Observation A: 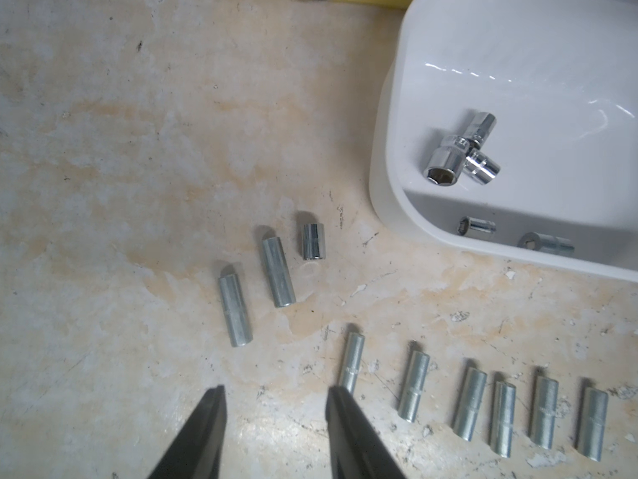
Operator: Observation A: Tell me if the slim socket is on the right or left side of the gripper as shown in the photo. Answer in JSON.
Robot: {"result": "right"}
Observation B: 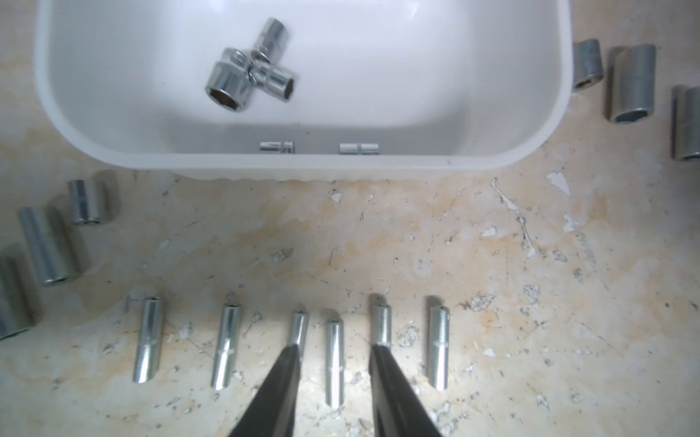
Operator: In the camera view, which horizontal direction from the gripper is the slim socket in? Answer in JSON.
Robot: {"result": "left"}
